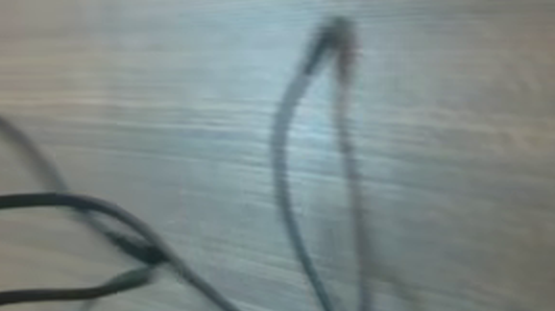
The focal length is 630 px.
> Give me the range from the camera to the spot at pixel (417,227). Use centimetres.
24.7 cm
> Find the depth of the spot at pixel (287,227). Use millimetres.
283 mm
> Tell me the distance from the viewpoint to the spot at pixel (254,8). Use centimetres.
29.6 cm
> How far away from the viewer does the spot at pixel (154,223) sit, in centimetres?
33.2 cm
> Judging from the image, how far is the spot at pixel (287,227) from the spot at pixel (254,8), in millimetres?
104 mm
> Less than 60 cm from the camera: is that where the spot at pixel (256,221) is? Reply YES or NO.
YES
